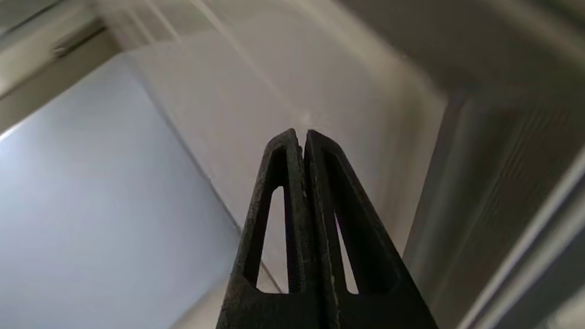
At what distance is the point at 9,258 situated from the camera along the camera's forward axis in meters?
0.663

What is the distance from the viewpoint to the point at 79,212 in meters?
0.720

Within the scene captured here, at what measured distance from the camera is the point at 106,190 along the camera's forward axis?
740 millimetres

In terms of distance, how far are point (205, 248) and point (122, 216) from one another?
29.7 cm

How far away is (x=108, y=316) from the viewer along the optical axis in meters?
0.919

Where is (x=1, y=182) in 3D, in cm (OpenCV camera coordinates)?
(-37.2, 2.2, 59.1)

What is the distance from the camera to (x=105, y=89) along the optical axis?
0.641 metres

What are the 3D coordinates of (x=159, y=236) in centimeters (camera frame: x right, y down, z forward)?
(-25.5, 13.6, 90.7)

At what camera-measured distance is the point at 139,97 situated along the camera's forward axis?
697mm

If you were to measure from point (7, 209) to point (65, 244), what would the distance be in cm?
13.4

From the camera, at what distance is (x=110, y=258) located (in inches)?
32.77

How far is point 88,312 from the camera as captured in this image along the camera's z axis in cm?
86.8

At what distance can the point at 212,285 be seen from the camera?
1.170 m

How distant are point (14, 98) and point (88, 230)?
24.9 cm

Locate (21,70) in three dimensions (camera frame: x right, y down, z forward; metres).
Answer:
(-0.352, -0.122, 0.601)
